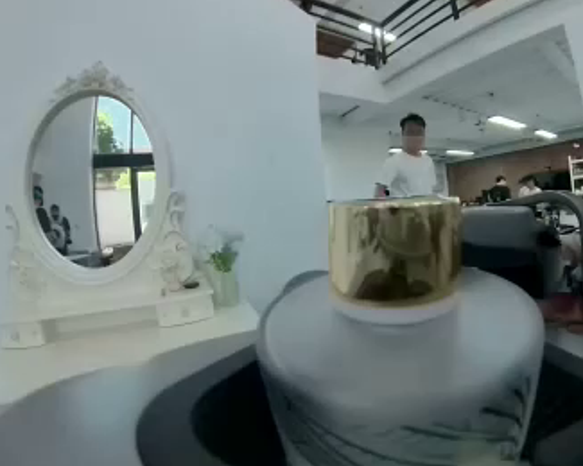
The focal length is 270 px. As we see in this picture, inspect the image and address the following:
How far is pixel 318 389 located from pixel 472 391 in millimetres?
41

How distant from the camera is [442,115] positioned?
11.215 ft

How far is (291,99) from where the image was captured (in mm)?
1180

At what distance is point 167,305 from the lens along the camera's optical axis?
89.1 cm

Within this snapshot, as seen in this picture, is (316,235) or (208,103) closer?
(208,103)

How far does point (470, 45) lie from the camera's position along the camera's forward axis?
6.164ft

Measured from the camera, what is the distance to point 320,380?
0.244ft

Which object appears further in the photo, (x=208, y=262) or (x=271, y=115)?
(x=271, y=115)

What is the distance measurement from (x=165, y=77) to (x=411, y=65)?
2915mm

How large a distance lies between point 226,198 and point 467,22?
2.770 meters

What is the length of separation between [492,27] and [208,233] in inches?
112.85

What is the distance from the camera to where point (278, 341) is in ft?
0.305

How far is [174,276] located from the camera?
0.983m

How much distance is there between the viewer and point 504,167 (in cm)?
347.1

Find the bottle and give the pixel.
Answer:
(402, 427)

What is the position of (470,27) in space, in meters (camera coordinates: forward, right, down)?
(1.758, 1.576, -2.022)

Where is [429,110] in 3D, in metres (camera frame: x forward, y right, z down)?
(3.400, 1.962, -1.856)
